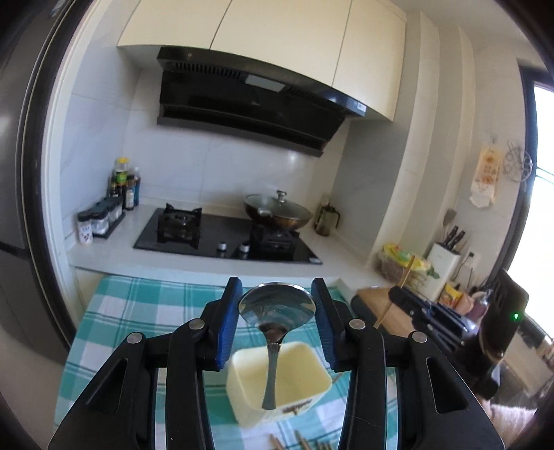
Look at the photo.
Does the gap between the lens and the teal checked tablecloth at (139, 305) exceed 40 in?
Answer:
No.
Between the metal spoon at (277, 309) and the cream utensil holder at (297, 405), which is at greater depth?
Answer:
I'd go with the cream utensil holder.
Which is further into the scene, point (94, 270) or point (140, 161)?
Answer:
Point (140, 161) is deeper.
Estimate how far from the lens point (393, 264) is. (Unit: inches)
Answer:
I'd estimate 33.4 in.
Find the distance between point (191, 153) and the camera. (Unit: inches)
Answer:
The camera is 39.0 in from point (191, 153).
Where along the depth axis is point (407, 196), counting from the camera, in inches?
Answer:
About 34.7 in.
